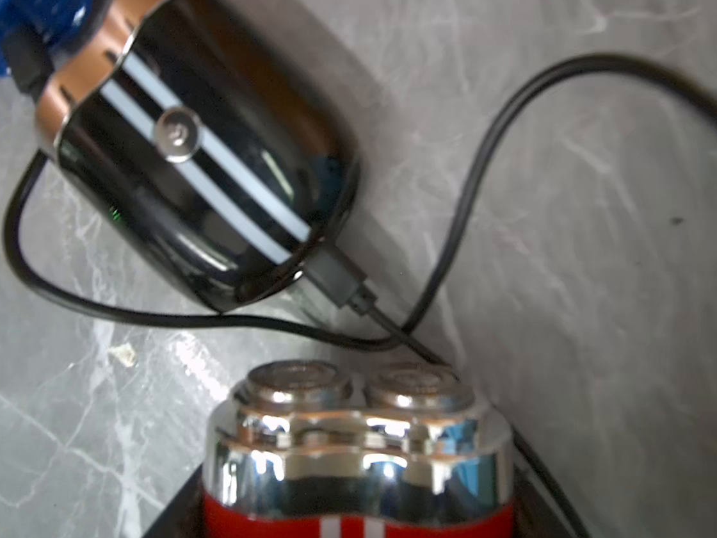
**Camera distance of the spot at pixel (303, 252)?**
9.2 cm

**What distance separates the spot at pixel (75, 353) from the camera?**
12.7 cm

**I'm trying to tell which is farther from the camera, the spot at pixel (308, 529) or the spot at pixel (282, 269).**
the spot at pixel (282, 269)

**Please give distance of the spot at pixel (75, 353) from the spot at pixel (308, 529).**
9.7 cm

**The spot at pixel (588, 240) is how far from the camera?**
10.8 cm

